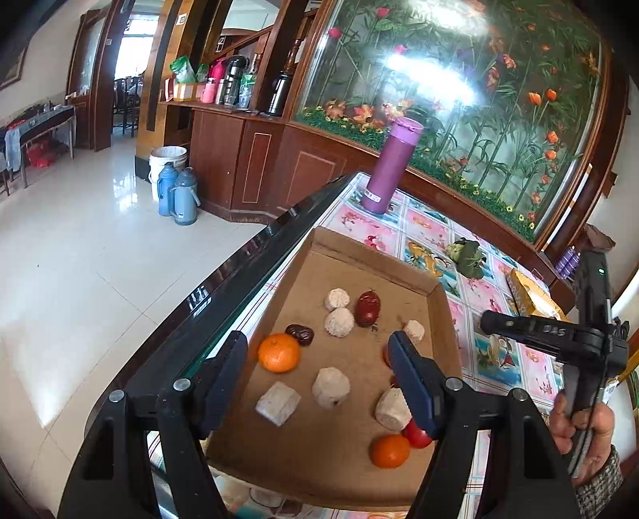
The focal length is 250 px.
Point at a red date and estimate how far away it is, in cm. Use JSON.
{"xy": [367, 308], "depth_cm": 26.4}
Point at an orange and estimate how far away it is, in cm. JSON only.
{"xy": [279, 352], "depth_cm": 19.0}
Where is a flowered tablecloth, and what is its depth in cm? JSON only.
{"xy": [424, 232], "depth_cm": 54.8}
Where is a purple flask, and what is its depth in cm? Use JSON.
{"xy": [391, 167], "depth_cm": 46.5}
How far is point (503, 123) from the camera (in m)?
0.92
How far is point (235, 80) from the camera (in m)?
1.24
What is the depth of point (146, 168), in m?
1.65
